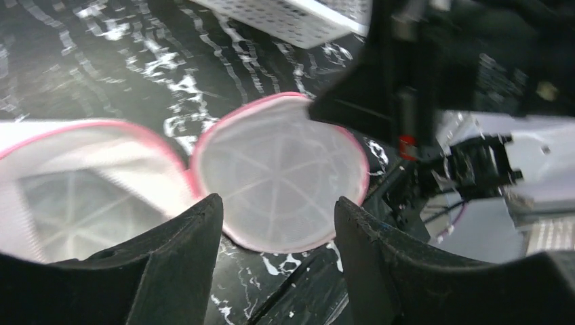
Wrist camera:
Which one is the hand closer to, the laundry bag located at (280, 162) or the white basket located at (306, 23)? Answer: The laundry bag
